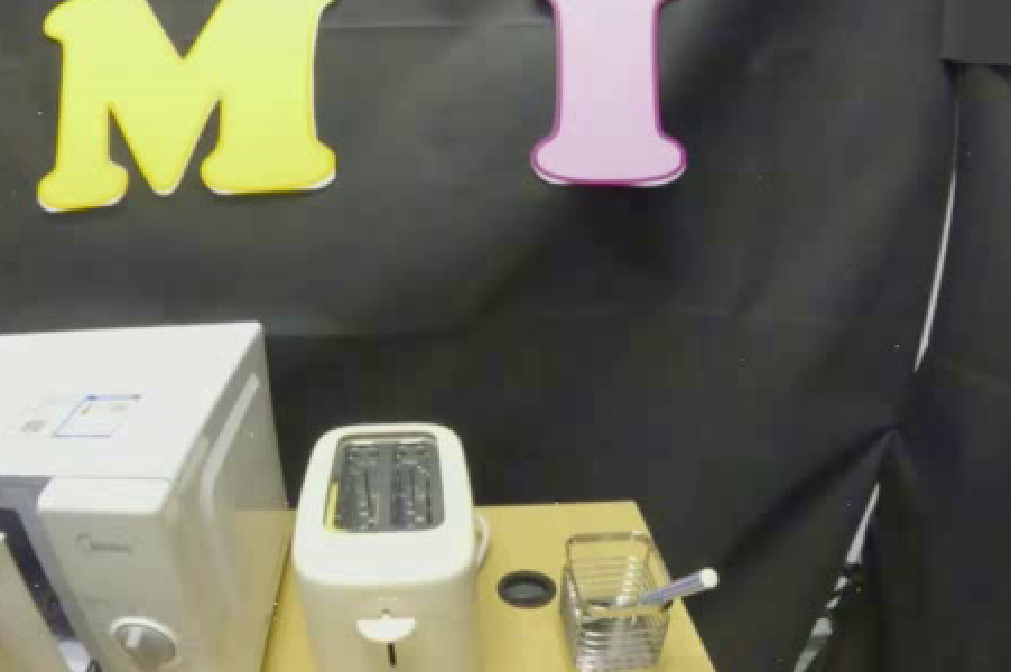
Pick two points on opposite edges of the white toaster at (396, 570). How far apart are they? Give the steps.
True size ≈ 13.0 cm
Endpoints: (292, 570), (483, 570)
Size in pixels = 483 - 292 = 191 px
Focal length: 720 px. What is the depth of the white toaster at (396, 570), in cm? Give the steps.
Depth = focal length × true size / size in pixels = 720 × 13.0 / 191 = 49.0 cm
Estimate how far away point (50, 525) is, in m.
0.35
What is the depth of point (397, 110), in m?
0.71
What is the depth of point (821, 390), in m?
0.87
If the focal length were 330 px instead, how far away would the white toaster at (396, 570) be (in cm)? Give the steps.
Depth = focal length × true size / size in pixels = 330 × 13.0 / 191 = 22.5 cm
